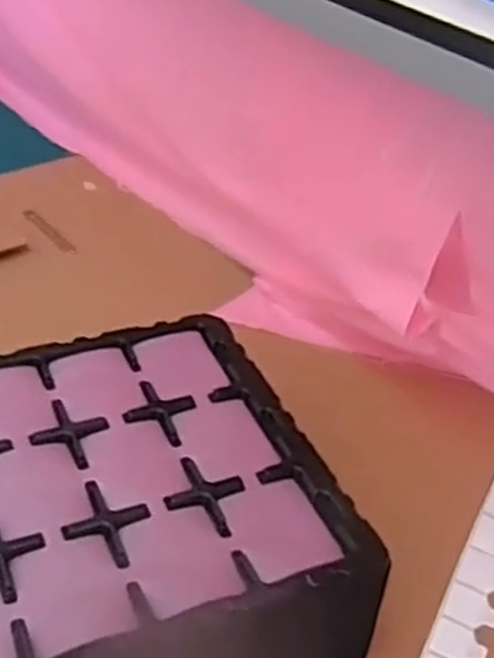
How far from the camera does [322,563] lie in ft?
2.156

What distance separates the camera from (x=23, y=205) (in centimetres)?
126.0

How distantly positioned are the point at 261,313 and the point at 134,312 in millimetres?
166

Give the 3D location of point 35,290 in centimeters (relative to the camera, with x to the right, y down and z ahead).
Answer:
(-27.4, -5.0, 112.0)

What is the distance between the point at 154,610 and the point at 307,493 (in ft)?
0.543

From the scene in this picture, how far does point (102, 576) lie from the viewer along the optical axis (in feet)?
2.086

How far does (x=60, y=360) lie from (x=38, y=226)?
46.2 centimetres

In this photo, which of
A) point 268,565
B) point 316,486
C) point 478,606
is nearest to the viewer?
point 478,606

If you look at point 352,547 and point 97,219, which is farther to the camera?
point 97,219

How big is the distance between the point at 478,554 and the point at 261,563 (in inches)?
8.40

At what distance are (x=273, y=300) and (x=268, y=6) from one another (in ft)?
1.274

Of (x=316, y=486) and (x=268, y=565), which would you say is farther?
(x=316, y=486)

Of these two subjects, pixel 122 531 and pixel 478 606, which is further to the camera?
pixel 122 531

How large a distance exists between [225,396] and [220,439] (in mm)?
56

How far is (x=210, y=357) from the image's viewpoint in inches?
33.15

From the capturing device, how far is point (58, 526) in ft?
2.197

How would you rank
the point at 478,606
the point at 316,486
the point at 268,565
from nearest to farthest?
the point at 478,606, the point at 268,565, the point at 316,486

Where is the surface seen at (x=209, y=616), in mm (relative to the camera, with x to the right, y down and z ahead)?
(-27, 204, 617)

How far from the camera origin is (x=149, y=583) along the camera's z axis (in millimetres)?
633

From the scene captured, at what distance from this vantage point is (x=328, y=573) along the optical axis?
2.094 feet

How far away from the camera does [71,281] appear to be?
1.149 meters

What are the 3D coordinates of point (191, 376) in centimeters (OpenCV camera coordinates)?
(-5.2, 4.5, 81.9)

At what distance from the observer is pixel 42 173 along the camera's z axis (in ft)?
4.406
